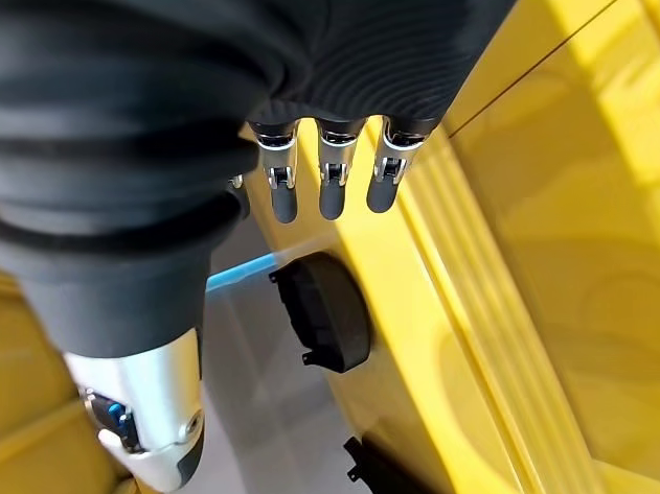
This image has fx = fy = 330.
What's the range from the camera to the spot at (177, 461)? It's 78 mm away.
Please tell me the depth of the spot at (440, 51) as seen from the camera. The spot at (440, 51) sits about 76 mm away.
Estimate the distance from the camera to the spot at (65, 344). It's 59 mm away.
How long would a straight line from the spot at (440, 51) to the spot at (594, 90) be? The distance is about 224 mm.
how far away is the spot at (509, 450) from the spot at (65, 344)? Best guess: 275 mm.
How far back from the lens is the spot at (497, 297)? It's about 227 mm away.
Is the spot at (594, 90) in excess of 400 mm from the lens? No
